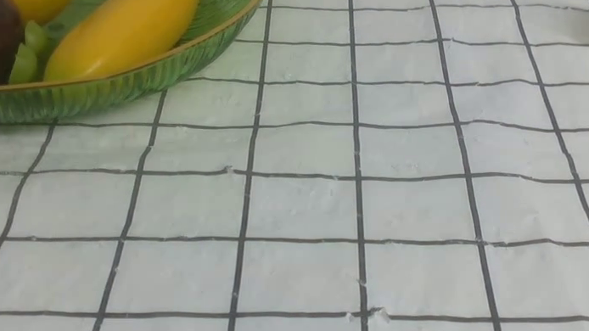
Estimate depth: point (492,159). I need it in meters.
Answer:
0.351 meters
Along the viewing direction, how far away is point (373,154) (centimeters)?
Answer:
35.6 centimeters
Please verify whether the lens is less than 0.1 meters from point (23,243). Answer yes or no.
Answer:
no
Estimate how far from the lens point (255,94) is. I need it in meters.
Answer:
0.398 meters
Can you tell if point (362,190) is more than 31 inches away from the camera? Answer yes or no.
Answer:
no
